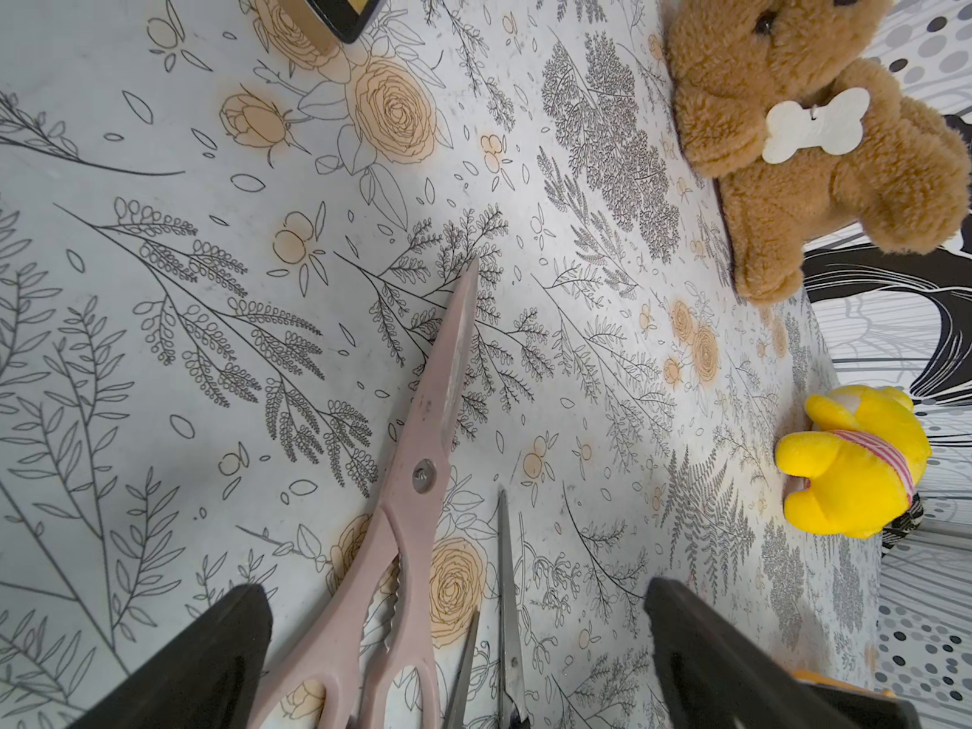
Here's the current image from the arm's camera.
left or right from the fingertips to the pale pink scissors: Left.
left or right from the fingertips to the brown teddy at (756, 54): Right.
